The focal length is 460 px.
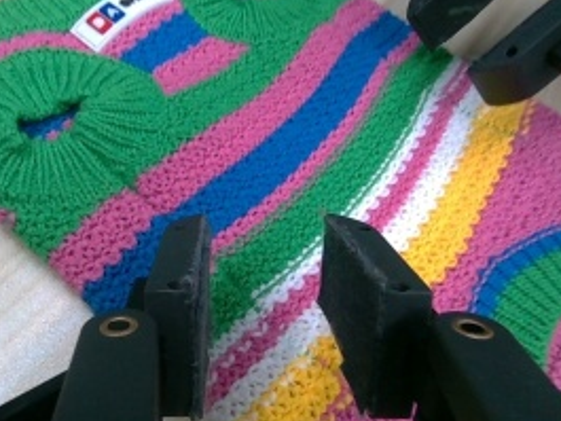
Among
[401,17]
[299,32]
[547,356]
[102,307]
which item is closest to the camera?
[102,307]

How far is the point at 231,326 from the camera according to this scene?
0.115 m

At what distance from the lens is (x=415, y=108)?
168 millimetres

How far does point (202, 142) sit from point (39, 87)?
0.055 meters

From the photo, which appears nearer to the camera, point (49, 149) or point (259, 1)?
point (49, 149)

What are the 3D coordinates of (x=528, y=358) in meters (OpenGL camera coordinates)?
(0.033, -0.020, -0.065)

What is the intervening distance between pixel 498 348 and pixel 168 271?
0.164 ft

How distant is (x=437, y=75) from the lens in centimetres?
17.9

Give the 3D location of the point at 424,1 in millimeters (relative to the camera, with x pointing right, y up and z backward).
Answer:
(48, 71, -164)

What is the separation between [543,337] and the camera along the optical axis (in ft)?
0.440

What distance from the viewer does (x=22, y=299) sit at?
0.113 meters

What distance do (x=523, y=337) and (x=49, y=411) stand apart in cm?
12.2

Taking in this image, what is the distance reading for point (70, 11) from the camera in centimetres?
15.5

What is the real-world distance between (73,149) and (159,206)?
0.031 meters

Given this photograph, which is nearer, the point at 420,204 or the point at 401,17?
the point at 420,204

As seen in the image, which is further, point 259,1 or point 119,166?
point 259,1

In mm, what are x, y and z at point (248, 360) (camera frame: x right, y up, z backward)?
(-8, -37, -112)

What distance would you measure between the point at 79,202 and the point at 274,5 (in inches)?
4.28

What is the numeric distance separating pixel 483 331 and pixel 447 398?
0.51 inches

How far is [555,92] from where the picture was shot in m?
0.203

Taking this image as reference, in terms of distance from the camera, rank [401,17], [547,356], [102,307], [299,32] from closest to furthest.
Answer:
[102,307], [547,356], [299,32], [401,17]

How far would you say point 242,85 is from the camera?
6.21 inches

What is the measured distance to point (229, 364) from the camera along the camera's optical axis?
11.1cm
